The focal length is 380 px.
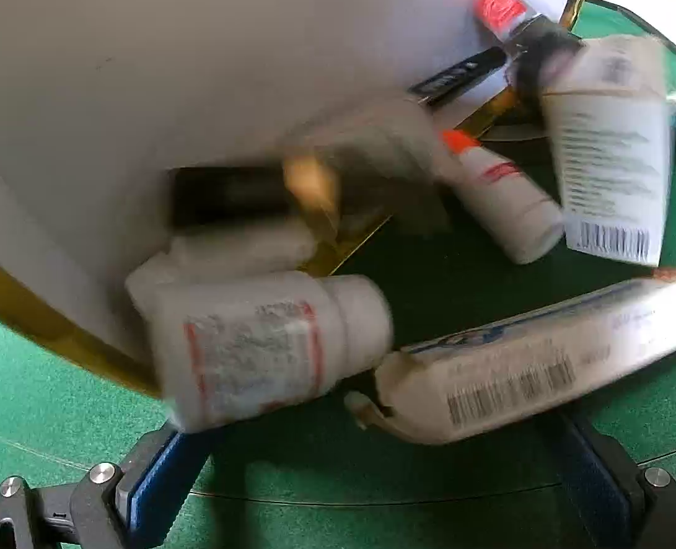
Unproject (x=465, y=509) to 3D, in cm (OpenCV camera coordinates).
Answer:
(3.6, 6.9, 9.2)

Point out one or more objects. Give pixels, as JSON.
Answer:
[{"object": "red-framed label", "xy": [266, 346]}, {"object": "barcode", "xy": [544, 372]}, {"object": "orange cap", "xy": [458, 141]}]

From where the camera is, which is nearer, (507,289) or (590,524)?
(590,524)

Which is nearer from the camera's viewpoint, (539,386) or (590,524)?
(590,524)

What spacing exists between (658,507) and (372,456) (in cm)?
8.1

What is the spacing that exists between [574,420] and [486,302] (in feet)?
0.181

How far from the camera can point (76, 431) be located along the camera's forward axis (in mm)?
117

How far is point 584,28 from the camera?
314mm

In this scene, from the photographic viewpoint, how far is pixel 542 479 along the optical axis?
0.093 meters

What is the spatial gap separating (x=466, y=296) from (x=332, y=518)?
0.088 meters

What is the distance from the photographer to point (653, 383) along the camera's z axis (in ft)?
0.332

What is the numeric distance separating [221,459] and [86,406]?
0.066 meters

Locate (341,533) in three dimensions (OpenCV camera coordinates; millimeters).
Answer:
(-1, 75, 93)

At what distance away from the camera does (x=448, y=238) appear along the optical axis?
14.7cm

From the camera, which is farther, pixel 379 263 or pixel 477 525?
pixel 379 263

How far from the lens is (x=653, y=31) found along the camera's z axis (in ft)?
1.183

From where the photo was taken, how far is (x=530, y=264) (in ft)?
0.449

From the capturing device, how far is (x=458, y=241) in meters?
0.146
